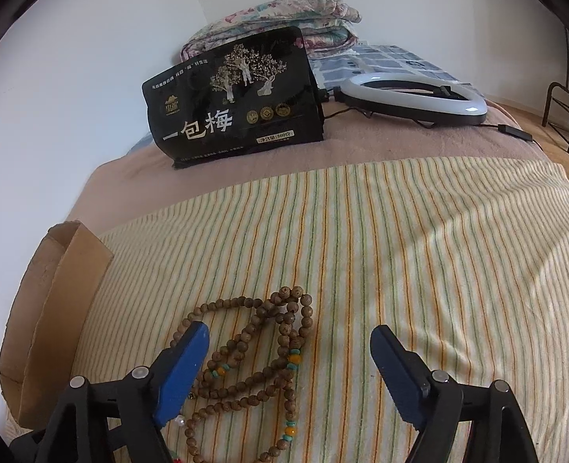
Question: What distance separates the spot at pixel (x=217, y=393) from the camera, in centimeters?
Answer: 11.8 centimeters

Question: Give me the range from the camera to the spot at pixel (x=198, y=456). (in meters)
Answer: 0.090 meters

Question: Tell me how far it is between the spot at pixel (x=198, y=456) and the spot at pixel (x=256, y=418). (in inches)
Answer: 1.9 inches

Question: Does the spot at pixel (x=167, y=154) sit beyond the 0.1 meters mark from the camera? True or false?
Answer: true

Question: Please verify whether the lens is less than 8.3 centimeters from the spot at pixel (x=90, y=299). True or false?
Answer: false

